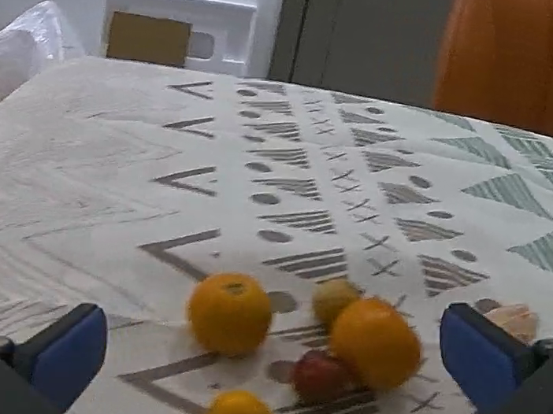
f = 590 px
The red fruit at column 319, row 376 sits nine inches from the camera.
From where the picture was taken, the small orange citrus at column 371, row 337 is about ten inches away.
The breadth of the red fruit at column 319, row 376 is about one inch.
